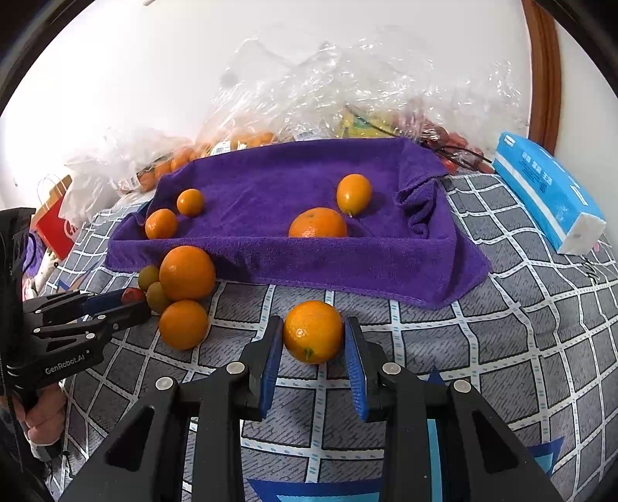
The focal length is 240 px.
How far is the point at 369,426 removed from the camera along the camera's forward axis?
96 mm

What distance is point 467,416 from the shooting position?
0.048 metres

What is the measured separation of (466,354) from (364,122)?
31.5 centimetres

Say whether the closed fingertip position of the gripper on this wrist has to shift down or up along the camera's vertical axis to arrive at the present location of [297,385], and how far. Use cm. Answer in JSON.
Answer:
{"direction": "down", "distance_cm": 3.0}

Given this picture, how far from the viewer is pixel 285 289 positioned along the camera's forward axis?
16.7 cm

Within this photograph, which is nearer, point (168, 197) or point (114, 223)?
point (168, 197)

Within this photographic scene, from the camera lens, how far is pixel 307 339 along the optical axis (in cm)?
10.4

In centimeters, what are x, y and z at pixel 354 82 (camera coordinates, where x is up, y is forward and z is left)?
(25.9, 26.8, -5.9)

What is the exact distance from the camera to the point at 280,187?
27.1cm

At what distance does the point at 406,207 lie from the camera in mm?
170

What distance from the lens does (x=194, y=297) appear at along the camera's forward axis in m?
0.149

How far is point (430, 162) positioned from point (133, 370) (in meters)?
0.335

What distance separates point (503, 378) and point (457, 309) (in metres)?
0.056

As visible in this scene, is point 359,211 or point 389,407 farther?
point 359,211

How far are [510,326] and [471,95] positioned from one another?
42.8cm

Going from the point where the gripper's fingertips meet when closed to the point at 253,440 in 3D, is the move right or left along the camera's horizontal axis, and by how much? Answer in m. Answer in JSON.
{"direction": "left", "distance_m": 0.032}

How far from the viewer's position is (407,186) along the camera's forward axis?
0.186 meters

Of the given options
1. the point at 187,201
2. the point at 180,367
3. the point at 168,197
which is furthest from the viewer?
the point at 168,197

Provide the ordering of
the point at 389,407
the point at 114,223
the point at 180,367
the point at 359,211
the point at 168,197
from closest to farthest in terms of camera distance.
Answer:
the point at 389,407 → the point at 180,367 → the point at 359,211 → the point at 168,197 → the point at 114,223

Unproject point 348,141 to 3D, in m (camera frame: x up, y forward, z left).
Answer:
(0.156, 0.277, -0.045)

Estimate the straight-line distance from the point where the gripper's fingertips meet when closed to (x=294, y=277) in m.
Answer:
0.044

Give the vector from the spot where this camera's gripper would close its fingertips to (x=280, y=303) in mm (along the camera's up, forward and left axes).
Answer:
(9, 31, 24)

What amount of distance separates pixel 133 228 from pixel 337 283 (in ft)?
0.802

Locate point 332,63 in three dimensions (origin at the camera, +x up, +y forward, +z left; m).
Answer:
(0.330, 0.292, -0.032)

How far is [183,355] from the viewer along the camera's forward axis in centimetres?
13.8

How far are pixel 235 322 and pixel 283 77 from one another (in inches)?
15.39

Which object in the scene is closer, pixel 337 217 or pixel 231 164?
pixel 337 217
